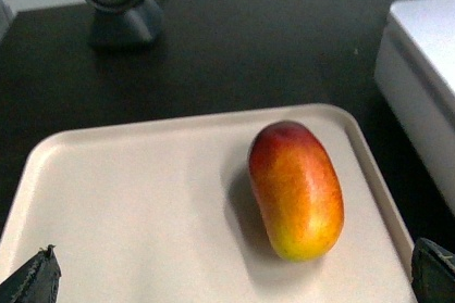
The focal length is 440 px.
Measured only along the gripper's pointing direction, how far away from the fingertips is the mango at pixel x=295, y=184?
roughly 0.168 meters

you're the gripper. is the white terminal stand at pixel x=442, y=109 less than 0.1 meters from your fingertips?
nope

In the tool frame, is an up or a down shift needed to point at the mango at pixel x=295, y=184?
down

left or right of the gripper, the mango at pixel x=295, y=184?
right

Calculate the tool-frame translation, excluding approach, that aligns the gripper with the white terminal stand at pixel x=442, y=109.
right 0.163 meters, down 0.053 meters

